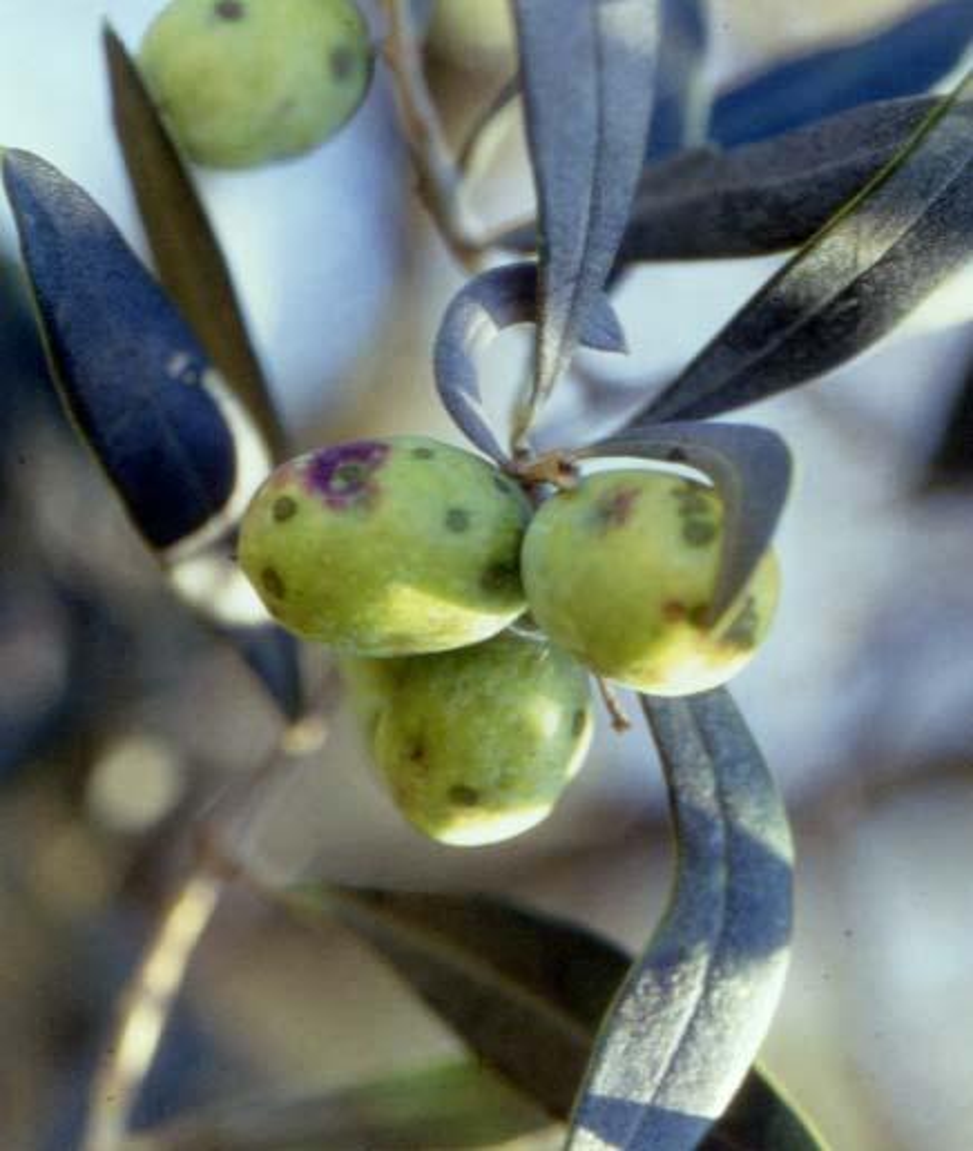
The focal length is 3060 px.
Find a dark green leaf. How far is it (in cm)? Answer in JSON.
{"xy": [697, 942], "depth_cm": 23.9}
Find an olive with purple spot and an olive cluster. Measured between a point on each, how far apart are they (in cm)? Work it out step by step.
Olive with purple spot: at (387, 547), depth: about 21.1 cm
Olive cluster: at (463, 596), depth: about 21.4 cm
Offset in the image plane: about 0.6 cm
Depth offset = 21.4 - 21.1 = 0.3 cm
Total distance = sqrt(offset in the image plane^2 + depth offset^2) = sqrt(0.6^2 + 0.3^2) = 0.7 cm
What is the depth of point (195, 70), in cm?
26.8
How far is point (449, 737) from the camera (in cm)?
22.8
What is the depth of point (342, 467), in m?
0.214
